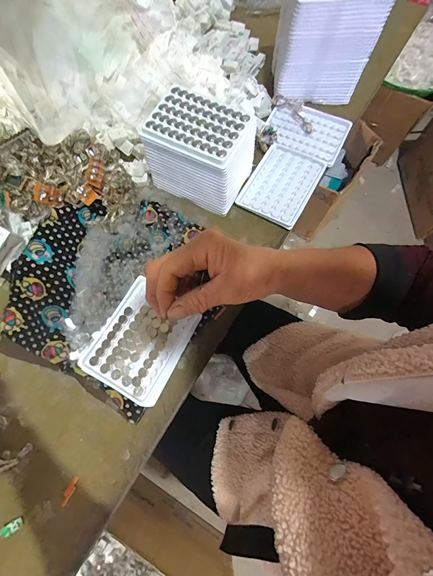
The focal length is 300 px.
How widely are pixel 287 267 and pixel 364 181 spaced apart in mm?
1215

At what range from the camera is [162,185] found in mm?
459

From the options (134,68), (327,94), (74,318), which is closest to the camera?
(74,318)

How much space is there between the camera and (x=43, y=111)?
0.451m

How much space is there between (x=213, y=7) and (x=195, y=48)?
13.7 centimetres

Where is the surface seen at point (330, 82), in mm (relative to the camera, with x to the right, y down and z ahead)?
(186, -336, 482)

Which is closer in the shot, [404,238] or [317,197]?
[317,197]

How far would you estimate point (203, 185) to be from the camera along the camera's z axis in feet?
1.360

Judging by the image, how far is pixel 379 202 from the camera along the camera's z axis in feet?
4.057

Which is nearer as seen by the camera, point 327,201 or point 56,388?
point 56,388

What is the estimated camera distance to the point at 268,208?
0.444 metres

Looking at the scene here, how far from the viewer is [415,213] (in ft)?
3.959

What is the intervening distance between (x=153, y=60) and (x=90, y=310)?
375mm

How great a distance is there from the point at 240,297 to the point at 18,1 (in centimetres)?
49.8

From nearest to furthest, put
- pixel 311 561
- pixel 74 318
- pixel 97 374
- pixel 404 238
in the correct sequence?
pixel 311 561 < pixel 97 374 < pixel 74 318 < pixel 404 238

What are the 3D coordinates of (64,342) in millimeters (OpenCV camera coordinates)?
(-197, 71, 384)

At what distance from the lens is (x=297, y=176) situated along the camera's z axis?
1.513 ft

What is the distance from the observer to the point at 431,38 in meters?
0.991

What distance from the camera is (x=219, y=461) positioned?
0.477m

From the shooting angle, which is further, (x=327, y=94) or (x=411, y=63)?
(x=411, y=63)

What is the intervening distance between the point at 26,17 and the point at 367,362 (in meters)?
0.595

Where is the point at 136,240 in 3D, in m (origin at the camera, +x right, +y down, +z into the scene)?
(-0.118, -0.070, 0.436)

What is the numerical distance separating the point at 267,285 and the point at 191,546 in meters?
0.819
